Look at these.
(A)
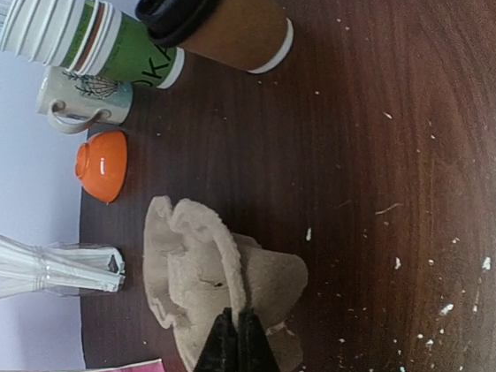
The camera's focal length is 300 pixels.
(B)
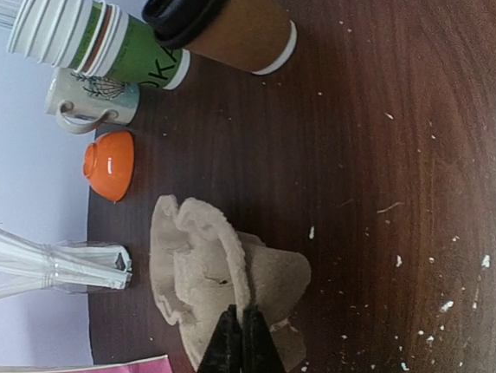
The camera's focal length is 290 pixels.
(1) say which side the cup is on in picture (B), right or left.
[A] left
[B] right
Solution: A
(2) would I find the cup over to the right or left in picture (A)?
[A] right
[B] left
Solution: B
